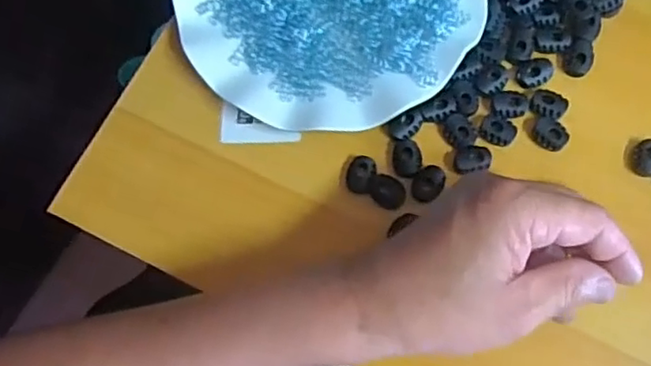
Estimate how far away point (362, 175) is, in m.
0.369
